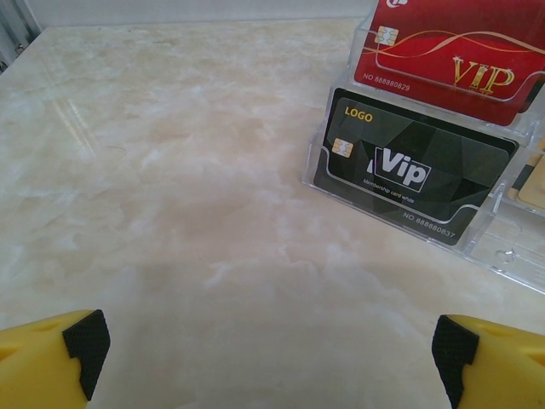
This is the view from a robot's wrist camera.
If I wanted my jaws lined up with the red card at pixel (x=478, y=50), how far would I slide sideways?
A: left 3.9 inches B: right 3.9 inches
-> B
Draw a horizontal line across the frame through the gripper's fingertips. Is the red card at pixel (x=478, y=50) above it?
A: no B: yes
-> B
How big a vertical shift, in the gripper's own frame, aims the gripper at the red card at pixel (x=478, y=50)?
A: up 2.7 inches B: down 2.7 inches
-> A
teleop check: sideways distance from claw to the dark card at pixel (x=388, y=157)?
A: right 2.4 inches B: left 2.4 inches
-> A
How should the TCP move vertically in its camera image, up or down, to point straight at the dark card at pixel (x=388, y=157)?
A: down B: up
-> B
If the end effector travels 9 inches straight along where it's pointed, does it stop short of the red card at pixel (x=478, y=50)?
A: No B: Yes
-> A
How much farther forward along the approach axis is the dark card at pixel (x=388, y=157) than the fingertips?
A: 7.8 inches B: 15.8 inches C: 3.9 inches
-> C
